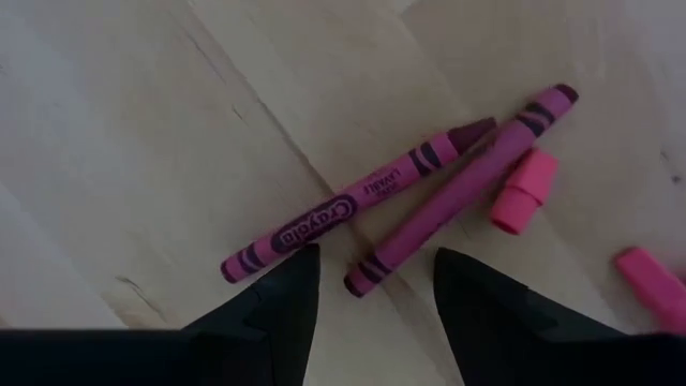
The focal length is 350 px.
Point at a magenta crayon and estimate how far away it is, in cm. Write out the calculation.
Position in the image: (501, 151)
Edges: (352, 293), (568, 86)
Size in the image = sqrt((568 - 352)^2 + (293 - 86)^2) = 299 px
Real size: about 8.0 cm
Depth = focal length * real size / size in the image = 350 * 8.0 / 299 = 9.4 cm
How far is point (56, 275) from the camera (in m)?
0.12
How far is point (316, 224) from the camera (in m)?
0.10
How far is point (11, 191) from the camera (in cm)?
11.6
